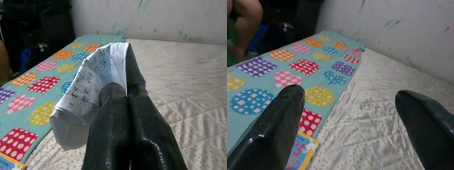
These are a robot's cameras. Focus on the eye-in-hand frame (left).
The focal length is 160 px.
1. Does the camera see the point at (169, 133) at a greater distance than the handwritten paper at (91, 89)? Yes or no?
No
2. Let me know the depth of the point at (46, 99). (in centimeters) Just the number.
75.1
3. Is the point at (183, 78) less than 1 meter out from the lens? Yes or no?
Yes
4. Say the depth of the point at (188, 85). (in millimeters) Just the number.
752
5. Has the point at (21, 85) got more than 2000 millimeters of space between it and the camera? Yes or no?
No
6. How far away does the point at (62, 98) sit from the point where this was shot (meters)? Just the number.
0.089
